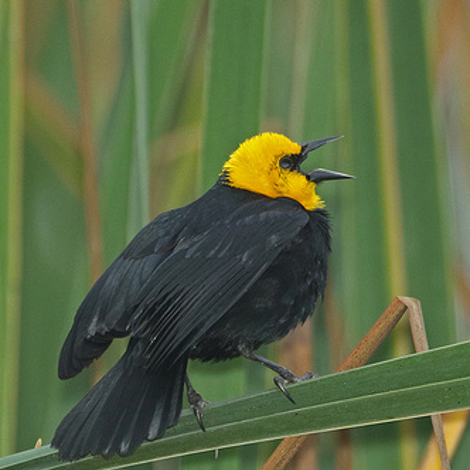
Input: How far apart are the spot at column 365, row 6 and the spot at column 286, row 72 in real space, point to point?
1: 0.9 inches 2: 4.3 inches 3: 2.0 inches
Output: 3
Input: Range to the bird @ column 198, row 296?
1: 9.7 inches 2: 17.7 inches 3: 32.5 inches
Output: 2
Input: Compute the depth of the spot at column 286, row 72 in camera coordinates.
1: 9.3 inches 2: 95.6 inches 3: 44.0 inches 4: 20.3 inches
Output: 4
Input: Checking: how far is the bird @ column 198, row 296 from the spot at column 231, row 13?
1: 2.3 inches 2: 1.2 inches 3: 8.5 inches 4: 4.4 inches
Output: 4
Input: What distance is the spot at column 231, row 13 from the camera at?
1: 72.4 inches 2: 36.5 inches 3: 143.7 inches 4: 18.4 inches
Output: 4
